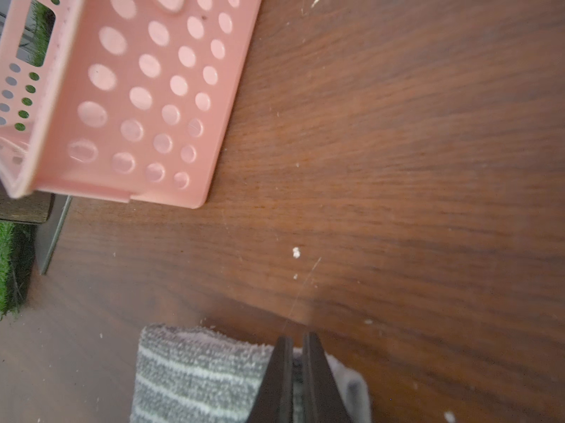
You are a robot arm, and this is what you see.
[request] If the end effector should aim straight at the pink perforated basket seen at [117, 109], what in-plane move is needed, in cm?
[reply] left by 7.9 centimetres / up by 7.9 centimetres
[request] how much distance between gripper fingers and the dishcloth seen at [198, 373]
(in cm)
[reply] 5.2 centimetres
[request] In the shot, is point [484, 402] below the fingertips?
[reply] yes
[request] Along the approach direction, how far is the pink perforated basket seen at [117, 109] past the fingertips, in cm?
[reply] 5.4 centimetres
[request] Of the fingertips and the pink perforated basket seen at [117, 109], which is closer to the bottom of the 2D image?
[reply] the fingertips
